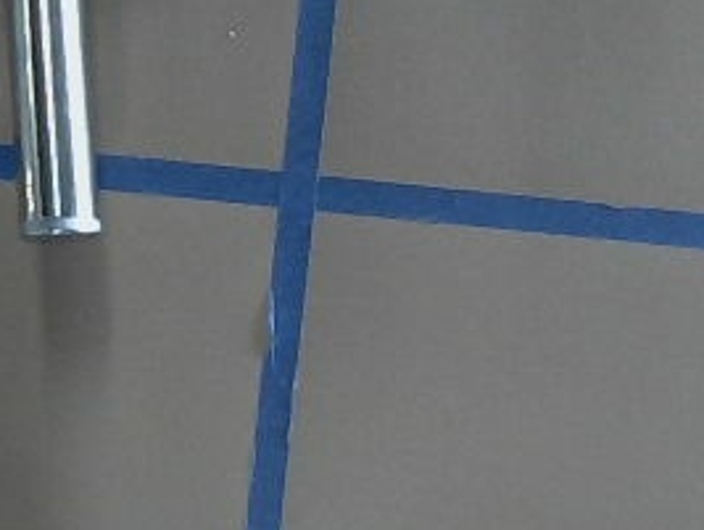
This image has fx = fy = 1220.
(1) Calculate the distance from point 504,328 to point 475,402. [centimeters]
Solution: 2.2 centimeters.
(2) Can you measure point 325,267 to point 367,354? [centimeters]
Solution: 2.7 centimeters.
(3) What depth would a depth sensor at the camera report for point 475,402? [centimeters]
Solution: 34.5 centimeters.
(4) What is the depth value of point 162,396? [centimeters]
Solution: 33.7 centimeters.
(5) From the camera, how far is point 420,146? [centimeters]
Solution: 34.2 centimeters.
